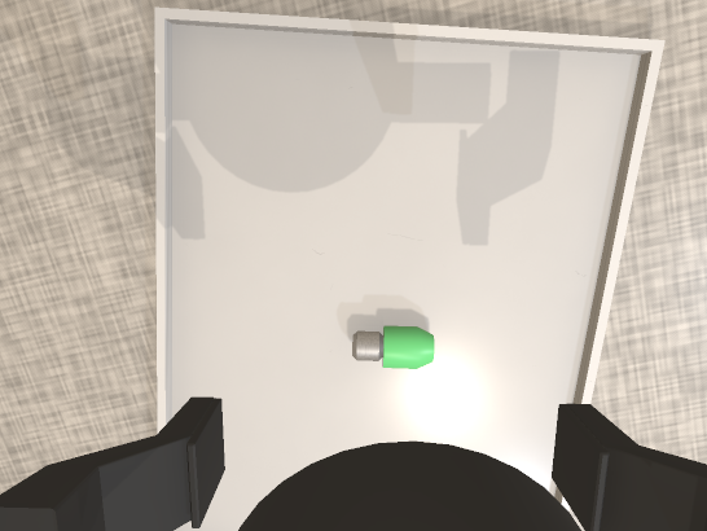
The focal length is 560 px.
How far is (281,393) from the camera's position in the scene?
26.9cm

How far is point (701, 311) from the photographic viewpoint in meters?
0.26

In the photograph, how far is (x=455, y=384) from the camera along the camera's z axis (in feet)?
0.87

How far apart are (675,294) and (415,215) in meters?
0.12

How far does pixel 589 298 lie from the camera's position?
0.26m

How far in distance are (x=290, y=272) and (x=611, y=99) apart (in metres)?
0.15

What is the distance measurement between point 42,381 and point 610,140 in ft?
0.95

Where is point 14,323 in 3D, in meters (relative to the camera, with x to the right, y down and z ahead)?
(-0.168, 0.029, 0.269)

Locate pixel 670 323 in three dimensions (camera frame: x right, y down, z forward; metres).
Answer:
(0.145, 0.027, 0.261)

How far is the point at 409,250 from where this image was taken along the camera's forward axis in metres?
0.26

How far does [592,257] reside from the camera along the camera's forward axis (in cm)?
25.3

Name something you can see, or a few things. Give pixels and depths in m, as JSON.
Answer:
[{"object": "plug", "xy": [395, 347], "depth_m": 0.244}, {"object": "tray", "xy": [382, 227], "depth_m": 0.253}]

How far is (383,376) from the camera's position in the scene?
26.6cm

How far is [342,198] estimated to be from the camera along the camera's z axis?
251mm
